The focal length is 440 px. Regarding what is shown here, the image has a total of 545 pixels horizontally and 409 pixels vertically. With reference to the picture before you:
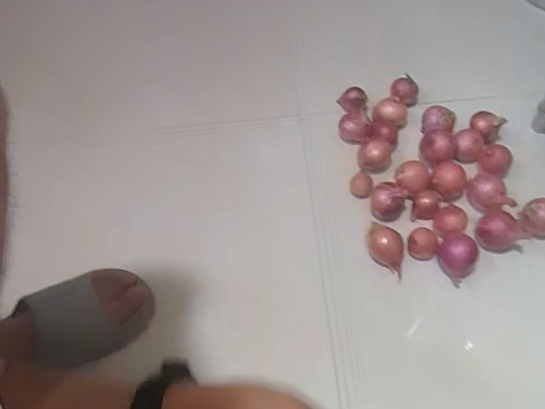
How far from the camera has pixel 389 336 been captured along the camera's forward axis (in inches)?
23.34

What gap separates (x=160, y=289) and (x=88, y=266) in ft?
0.323

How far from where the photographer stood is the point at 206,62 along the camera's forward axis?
919 mm

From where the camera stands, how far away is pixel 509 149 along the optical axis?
2.203ft

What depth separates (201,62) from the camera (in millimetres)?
909

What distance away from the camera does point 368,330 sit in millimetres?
598

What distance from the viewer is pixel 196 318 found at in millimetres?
613

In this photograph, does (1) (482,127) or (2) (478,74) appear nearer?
(1) (482,127)

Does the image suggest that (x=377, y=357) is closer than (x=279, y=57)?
Yes

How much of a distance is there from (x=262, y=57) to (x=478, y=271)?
61.2cm

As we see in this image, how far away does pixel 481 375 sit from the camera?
1.808 feet

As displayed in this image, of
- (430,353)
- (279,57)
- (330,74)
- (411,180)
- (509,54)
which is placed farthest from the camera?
(330,74)

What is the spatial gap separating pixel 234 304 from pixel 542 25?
0.959 metres

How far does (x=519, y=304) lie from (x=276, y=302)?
32.2 centimetres

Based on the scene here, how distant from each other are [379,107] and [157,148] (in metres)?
0.368

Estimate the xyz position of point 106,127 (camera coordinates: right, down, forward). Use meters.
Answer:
(-0.284, -0.134, 0.774)

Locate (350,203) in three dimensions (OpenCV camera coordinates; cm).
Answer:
(11.7, -0.1, 64.5)

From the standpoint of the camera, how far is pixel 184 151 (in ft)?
2.187

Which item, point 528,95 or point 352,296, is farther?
point 528,95

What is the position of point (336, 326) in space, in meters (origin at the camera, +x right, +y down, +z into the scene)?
(0.089, 0.170, 0.603)

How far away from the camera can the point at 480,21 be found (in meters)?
1.043

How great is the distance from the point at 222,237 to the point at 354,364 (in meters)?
0.254

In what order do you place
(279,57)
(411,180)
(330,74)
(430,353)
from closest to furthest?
1. (430,353)
2. (411,180)
3. (279,57)
4. (330,74)
